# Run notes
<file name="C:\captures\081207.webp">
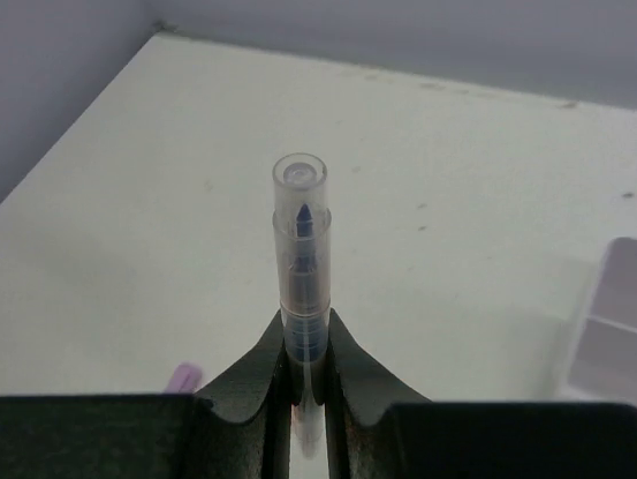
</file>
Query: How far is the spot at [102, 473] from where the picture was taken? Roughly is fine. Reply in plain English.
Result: Seen from the camera, the spot at [102, 473] lies at a depth of 3 centimetres.
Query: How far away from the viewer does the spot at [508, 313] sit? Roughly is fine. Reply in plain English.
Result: The spot at [508, 313] lies at roughly 39 centimetres from the camera.
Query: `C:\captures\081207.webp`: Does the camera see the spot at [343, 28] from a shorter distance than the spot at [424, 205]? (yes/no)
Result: No.
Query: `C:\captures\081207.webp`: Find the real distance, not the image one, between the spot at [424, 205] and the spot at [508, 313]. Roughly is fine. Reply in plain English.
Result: distance from the spot at [424, 205] to the spot at [508, 313] is roughly 14 centimetres
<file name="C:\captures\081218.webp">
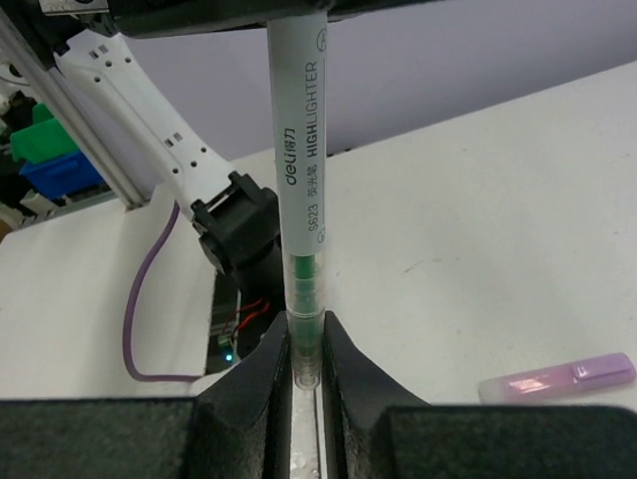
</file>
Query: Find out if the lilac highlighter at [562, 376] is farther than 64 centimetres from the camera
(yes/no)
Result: No.
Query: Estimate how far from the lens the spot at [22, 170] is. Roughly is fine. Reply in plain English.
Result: The estimated depth of the spot at [22, 170] from the camera is 96 centimetres.
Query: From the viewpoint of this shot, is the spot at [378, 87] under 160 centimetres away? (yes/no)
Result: Yes.
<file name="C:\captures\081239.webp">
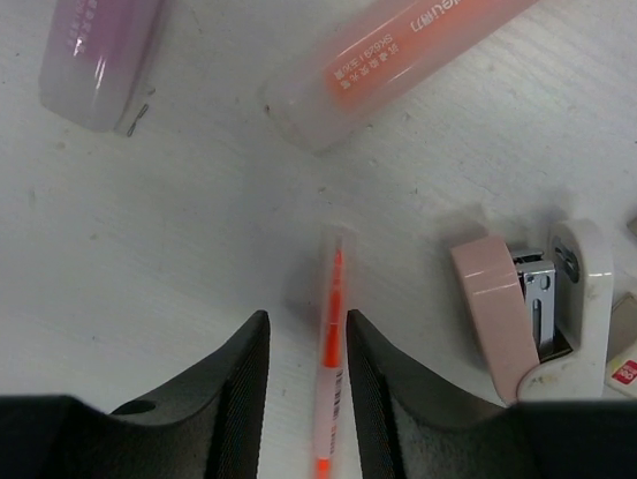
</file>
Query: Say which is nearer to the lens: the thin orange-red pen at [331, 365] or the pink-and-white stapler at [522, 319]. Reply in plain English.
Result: Comparing the thin orange-red pen at [331, 365] with the pink-and-white stapler at [522, 319], the nearer to the camera is the pink-and-white stapler.
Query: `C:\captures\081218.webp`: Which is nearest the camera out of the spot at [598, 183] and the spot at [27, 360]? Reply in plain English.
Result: For the spot at [598, 183] versus the spot at [27, 360], closer to the camera is the spot at [598, 183].
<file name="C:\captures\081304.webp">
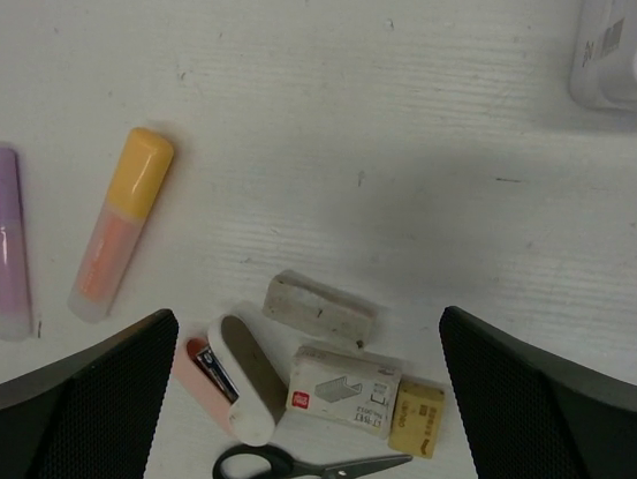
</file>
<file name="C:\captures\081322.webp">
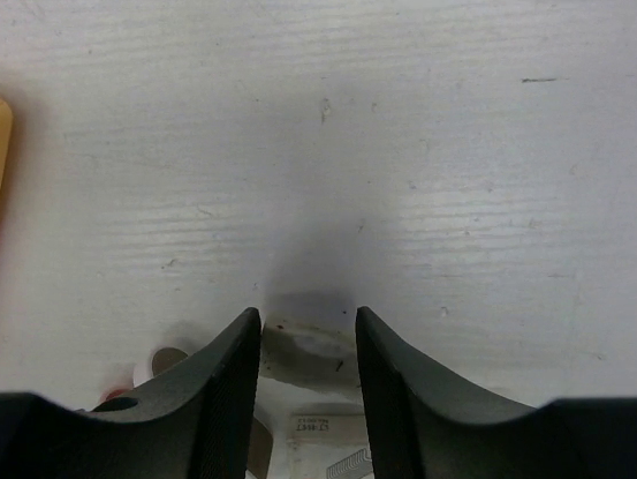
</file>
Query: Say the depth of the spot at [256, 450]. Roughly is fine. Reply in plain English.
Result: The spot at [256, 450] is at a depth of 16 centimetres.
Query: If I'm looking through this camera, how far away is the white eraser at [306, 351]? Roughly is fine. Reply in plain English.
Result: The white eraser at [306, 351] appears at a camera distance of 15 centimetres.
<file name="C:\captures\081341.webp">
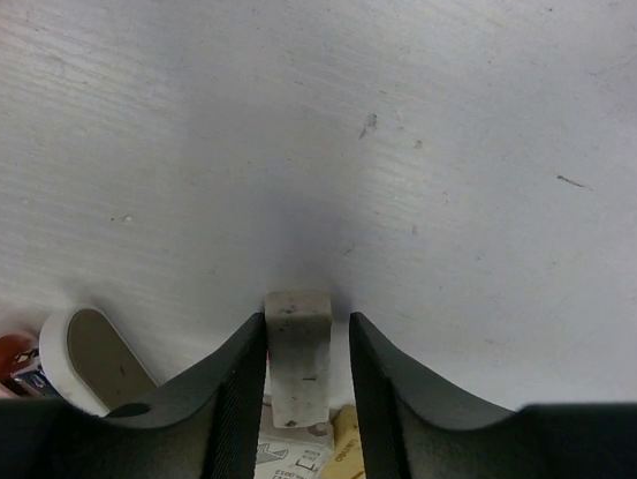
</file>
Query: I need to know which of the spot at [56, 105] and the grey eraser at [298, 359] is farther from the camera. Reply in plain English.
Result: Between the grey eraser at [298, 359] and the spot at [56, 105], the one that lies farther from the camera is the grey eraser at [298, 359].
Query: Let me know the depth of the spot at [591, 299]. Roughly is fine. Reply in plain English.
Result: The z-distance from the camera to the spot at [591, 299] is 16 centimetres.
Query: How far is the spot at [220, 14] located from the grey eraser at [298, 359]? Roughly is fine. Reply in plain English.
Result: Measured point to point, the spot at [220, 14] and the grey eraser at [298, 359] are 10 centimetres apart.
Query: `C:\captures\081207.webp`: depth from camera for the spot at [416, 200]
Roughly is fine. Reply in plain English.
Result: From where the picture was taken, the spot at [416, 200] is about 48 centimetres away.
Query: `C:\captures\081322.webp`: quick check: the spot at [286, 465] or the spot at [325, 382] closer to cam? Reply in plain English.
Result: Out of the spot at [286, 465] and the spot at [325, 382], closest to the camera is the spot at [325, 382].
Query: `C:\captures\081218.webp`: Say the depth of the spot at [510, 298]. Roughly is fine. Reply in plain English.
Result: Relative to the camera, the spot at [510, 298] sits at a depth of 44 centimetres.
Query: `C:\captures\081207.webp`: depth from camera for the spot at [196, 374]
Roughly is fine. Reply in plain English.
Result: Measured from the camera, the spot at [196, 374] is 42 centimetres away.
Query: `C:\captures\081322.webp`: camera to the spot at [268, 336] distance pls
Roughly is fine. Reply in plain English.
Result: Looking through the camera, the spot at [268, 336] is about 15 centimetres away.
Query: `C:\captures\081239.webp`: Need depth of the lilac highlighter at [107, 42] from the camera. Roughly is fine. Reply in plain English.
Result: The lilac highlighter at [107, 42] sits 12 centimetres from the camera.
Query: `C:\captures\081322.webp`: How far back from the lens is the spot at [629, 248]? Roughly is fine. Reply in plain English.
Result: As far as I can tell, the spot at [629, 248] is 15 centimetres from the camera.
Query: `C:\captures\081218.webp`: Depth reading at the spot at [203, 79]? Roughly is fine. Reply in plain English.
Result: The camera is separated from the spot at [203, 79] by 67 centimetres.
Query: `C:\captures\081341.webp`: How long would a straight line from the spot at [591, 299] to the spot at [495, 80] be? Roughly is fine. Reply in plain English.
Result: A string stretched from the spot at [591, 299] to the spot at [495, 80] would measure 9 centimetres.
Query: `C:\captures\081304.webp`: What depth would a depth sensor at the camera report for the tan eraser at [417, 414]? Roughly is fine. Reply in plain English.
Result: The camera sees the tan eraser at [417, 414] at a depth of 21 centimetres.
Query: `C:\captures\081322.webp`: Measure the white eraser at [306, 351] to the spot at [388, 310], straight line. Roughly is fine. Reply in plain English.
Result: The spot at [388, 310] lies at a distance from the white eraser at [306, 351] of about 3 centimetres.
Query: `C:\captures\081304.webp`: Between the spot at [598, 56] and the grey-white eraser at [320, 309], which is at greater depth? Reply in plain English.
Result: Of the spot at [598, 56] and the grey-white eraser at [320, 309], the more remote from the camera is the grey-white eraser at [320, 309].
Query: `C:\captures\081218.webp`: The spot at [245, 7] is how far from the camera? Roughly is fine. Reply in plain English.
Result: In camera coordinates, the spot at [245, 7] has a depth of 6 centimetres.
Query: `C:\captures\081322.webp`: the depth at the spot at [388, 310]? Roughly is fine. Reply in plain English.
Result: The spot at [388, 310] sits 16 centimetres from the camera.
